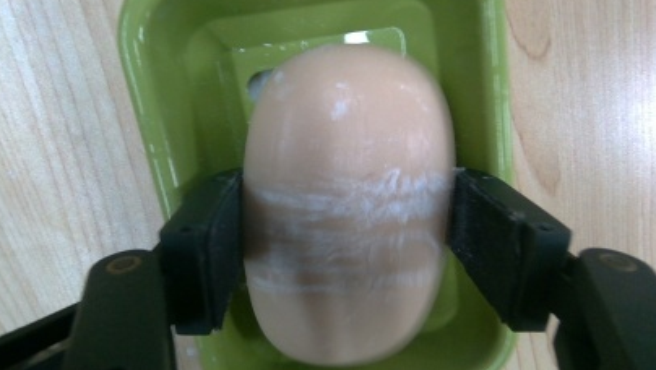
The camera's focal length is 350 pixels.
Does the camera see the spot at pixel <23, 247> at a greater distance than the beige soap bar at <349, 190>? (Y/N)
Y
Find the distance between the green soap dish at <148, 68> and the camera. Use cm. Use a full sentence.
Relative to the camera, the green soap dish at <148, 68> sits at a depth of 8.1 cm.
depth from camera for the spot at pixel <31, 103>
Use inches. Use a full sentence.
In this image, the depth of the spot at pixel <31, 103> is roughly 4.4 in.
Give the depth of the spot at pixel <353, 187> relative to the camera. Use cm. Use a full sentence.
In this image, the depth of the spot at pixel <353, 187> is roughly 7.1 cm.
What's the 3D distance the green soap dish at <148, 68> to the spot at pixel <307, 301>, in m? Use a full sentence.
Going straight from the green soap dish at <148, 68> to the spot at pixel <307, 301> covers 0.064 m.
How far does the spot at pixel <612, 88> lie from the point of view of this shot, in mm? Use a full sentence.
The distance between the lens and the spot at pixel <612, 88> is 133 mm.
